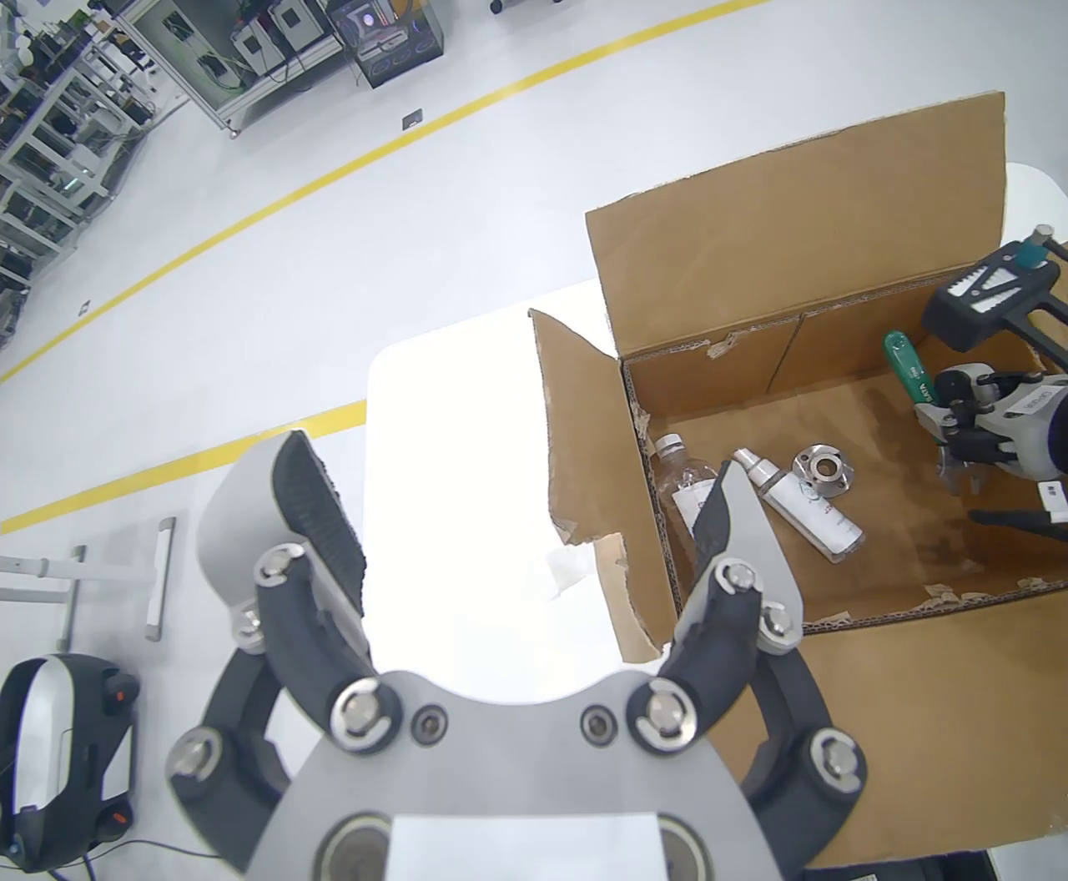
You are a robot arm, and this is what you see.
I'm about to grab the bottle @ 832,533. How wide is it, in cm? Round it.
4 cm
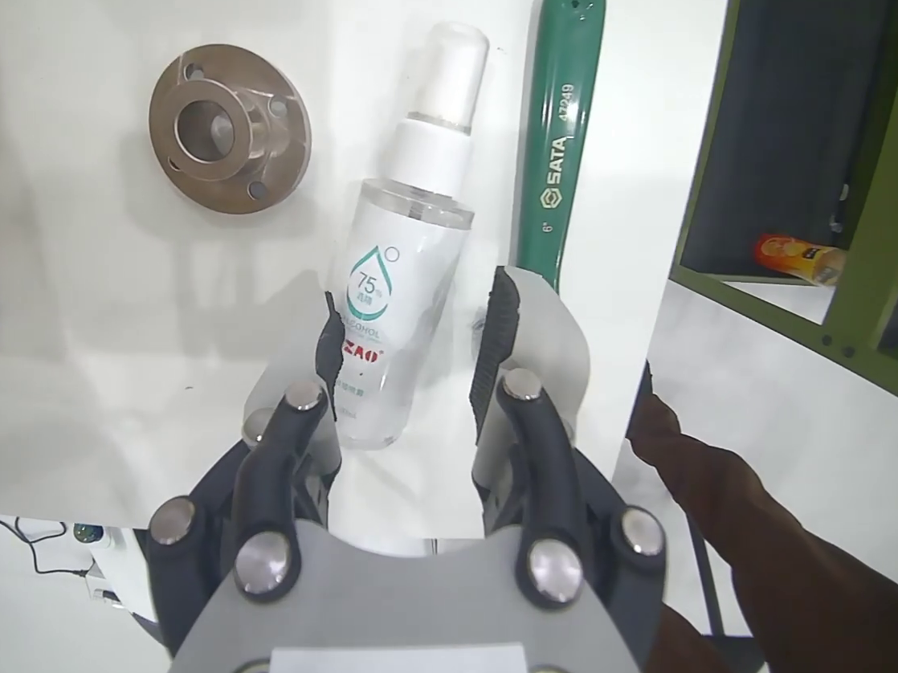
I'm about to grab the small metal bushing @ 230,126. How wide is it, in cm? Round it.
5 cm
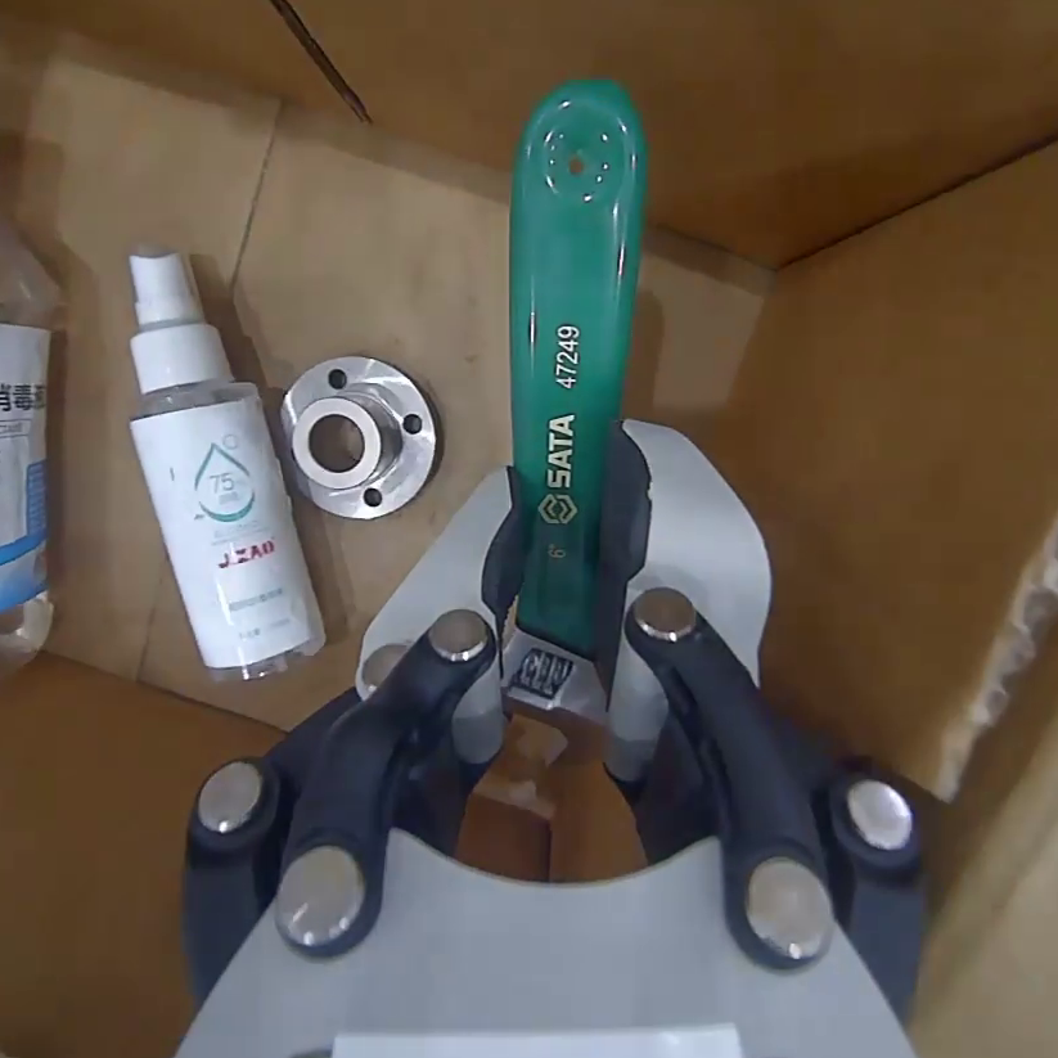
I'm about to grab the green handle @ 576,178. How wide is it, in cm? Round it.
2 cm
